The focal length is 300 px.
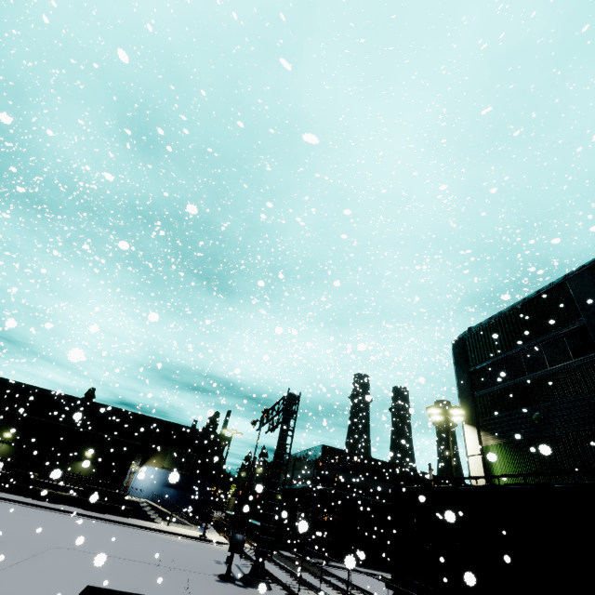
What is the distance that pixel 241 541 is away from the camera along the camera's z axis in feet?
46.7

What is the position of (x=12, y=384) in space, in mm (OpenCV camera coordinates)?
(-37325, 11386, 38969)

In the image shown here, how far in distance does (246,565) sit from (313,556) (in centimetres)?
1629

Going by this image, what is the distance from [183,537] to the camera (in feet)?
84.7

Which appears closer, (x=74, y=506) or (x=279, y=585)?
(x=279, y=585)

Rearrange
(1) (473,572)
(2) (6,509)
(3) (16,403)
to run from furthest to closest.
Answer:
(3) (16,403) → (2) (6,509) → (1) (473,572)

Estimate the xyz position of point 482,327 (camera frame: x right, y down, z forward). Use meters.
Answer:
(12.11, 1.98, 19.52)

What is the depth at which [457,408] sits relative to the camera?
17.9 meters

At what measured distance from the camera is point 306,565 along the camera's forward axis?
2508 centimetres

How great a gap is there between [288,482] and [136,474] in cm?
2144

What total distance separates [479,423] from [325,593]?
39.6 ft

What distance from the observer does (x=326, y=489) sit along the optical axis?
3403 cm

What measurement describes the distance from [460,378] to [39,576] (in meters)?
21.6

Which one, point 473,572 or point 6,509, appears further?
point 6,509

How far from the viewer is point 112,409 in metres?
41.1

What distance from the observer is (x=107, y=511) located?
92.3ft

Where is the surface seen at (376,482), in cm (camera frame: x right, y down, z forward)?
(1005, 2334, 3762)

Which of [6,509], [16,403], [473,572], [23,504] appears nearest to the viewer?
[473,572]

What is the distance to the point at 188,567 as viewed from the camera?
52.3 feet

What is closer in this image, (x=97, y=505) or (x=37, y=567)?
(x=37, y=567)

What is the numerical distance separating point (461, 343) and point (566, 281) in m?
7.16

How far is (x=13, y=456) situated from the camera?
3022 centimetres

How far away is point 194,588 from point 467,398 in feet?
55.5
